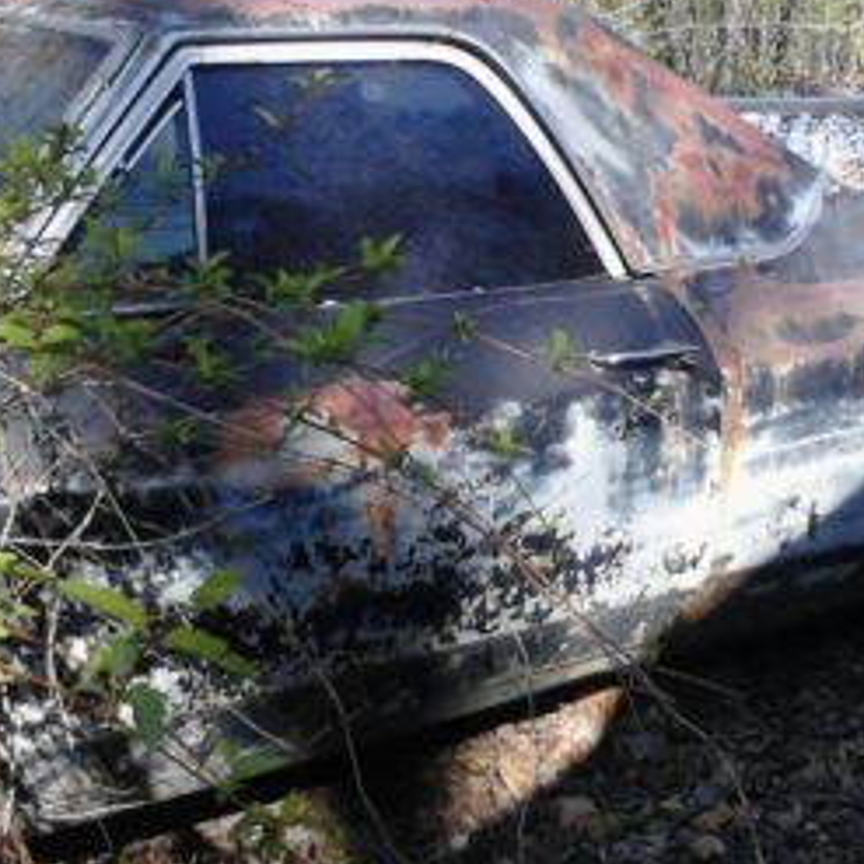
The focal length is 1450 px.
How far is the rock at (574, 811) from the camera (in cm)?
302.7
